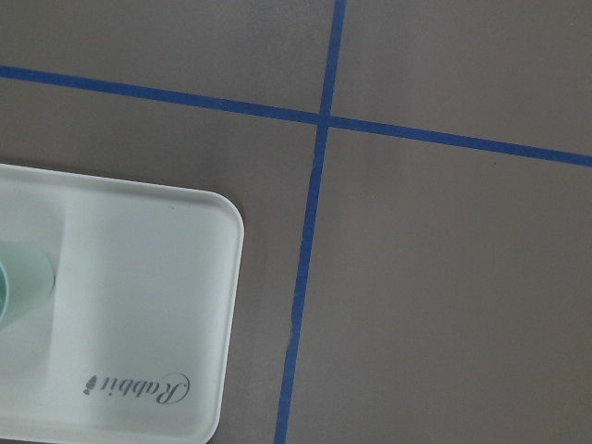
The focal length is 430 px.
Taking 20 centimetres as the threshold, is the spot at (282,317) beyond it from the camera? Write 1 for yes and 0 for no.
1

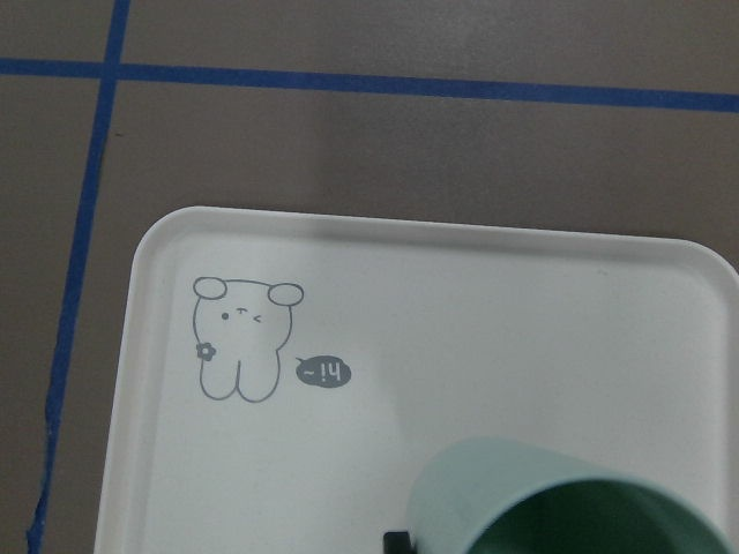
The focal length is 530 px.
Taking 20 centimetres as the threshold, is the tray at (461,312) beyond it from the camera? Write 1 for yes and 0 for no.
1

